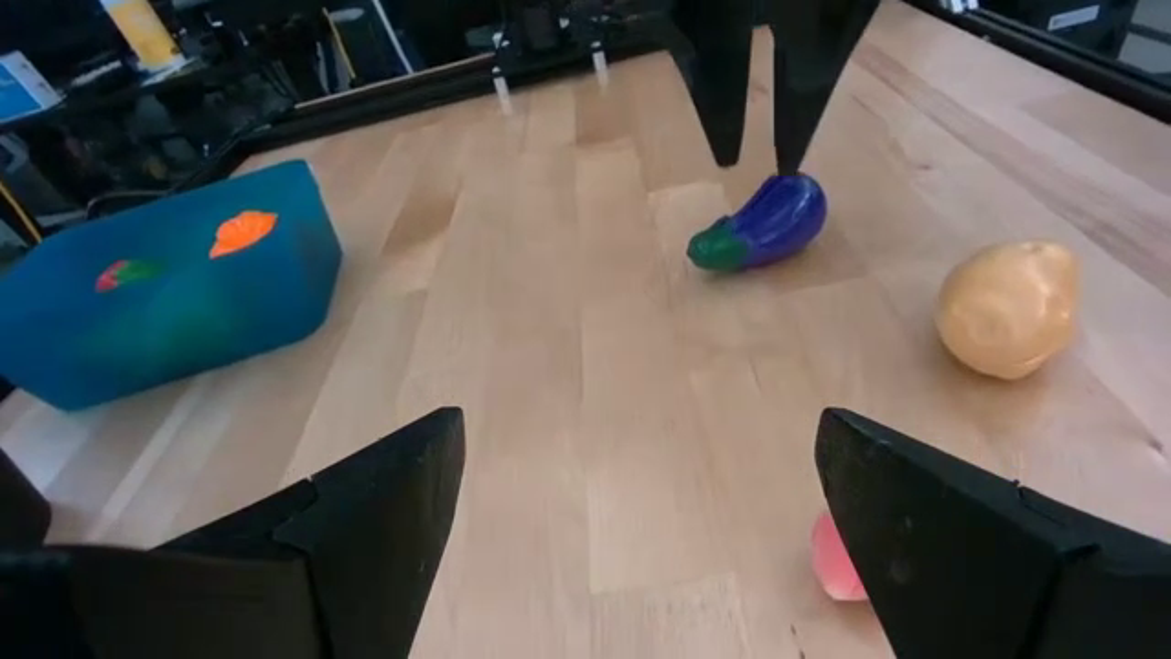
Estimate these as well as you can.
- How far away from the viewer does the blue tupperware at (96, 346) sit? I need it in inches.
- Approximately 12.6 in.
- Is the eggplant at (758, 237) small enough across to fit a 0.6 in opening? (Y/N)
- N
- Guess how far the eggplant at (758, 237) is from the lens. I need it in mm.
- That's 284 mm.
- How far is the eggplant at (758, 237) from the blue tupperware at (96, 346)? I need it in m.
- They're about 0.356 m apart.
